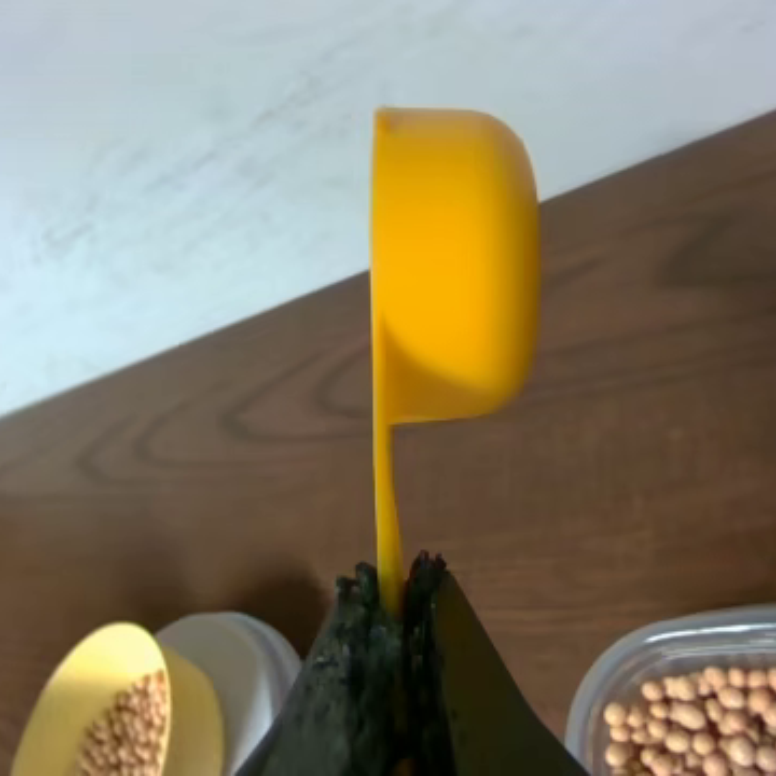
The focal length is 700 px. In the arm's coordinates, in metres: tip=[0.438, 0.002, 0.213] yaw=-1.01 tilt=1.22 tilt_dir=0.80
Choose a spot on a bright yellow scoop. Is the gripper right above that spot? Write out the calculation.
Bright yellow scoop: at (464, 270)
Where the gripper would land: below the image
Gap right in the image ≈ 0.023 m
Gap up in the image ≈ 0.052 m
Image right, in the arm's axes = (cos(yaw), sin(yaw)) = (cos(-1.01), sin(-1.01)) = (0.532, -0.847)
Image up, in the arm's axes = (-sin(yaw), cos(yaw)) = (0.847, 0.532)
Move = gap right × image right + gap up × image up = 0.023 × (0.532, -0.847) + 0.052 × (0.847, 0.532) = (0.056, 0.008) m
Target = tip + move = (0.438, 0.002) + (0.056, 0.008) = (0.494, 0.010) m
Distance to move = √(0.056² + 0.008²) = 0.057 m
Lined up (within 0.02 m)? 0.057 ≥ 0.02, so no
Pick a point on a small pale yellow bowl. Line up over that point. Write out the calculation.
Small pale yellow bowl: at (119, 654)
Where the gripper would land: below the image
Gap right in the image ≈ -0.264 m
Gap up in the image ≈ 0.097 m
Image right, in the arm's axes = (cos(yaw), sin(yaw)) = (cos(-1.01), sin(-1.01)) = (0.532, -0.847)
Image up, in the arm's axes = (-sin(yaw), cos(yaw)) = (0.847, 0.532)
Move = gap right × image right + gap up × image up = -0.264 × (0.532, -0.847) + 0.097 × (0.847, 0.532) = (-0.058, 0.275) m
Target = tip + move = (0.438, 0.002) + (-0.058, 0.275) = (0.380, 0.277) m
Distance to move = √((-0.058)² + 0.275²) = 0.281 m
Already lined up (within 0.02 m)? 0.281 ≥ 0.02, so no
